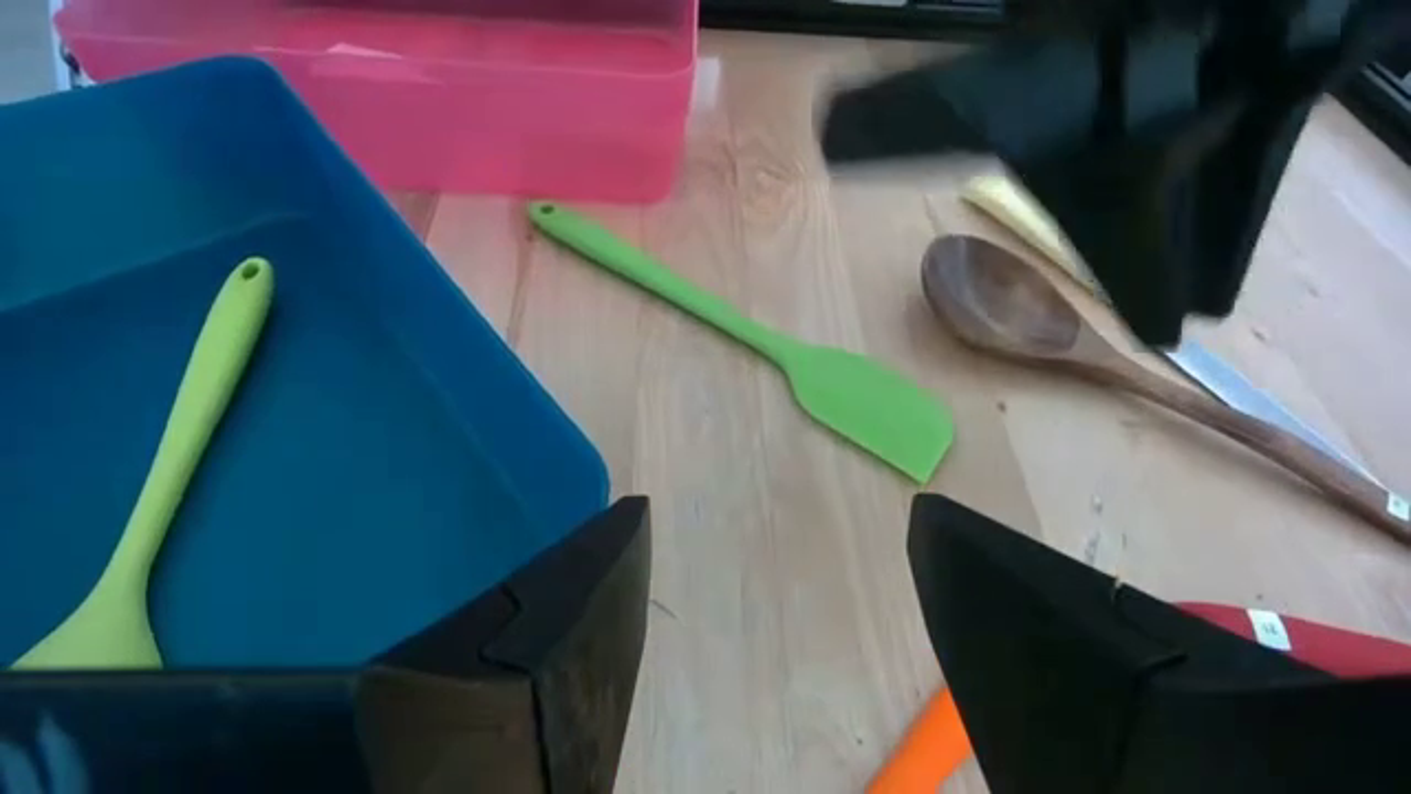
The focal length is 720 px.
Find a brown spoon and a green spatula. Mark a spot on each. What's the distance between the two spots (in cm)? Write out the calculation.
Brown spoon: at (1059, 331), depth ≈ 30.0 cm
Green spatula: at (863, 402), depth ≈ 26.9 cm
Offset in the image plane ≈ 9.5 cm
Depth offset = 30.0 - 26.9 = 3.1 cm
Distance = √(offset in the image plane² + depth offset²) = √(9.5² + 3.1²) = 10.0 cm
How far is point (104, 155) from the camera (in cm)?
25.7
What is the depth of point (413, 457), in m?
0.242
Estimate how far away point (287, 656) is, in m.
0.200
